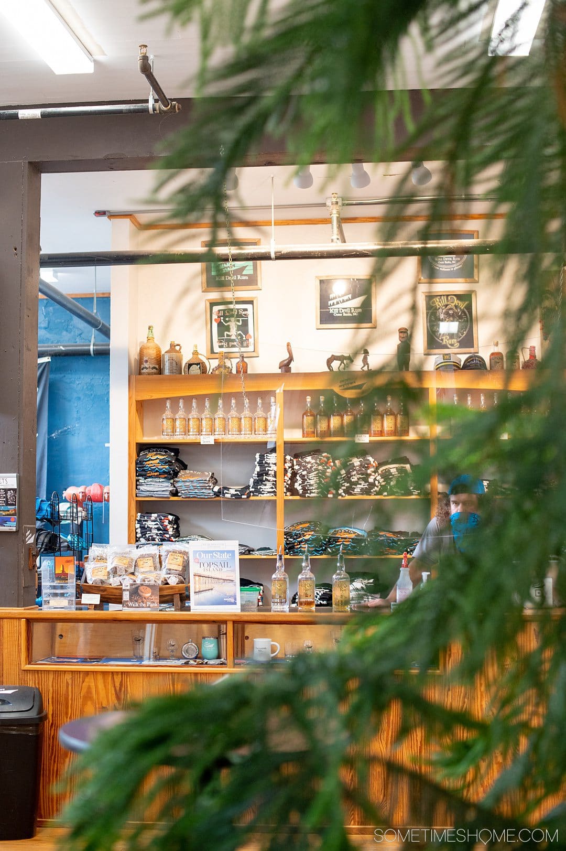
Operator: Guess how far the man wearing face mask located at <446, 531> is from the lens.
Robot: 4.68 metres
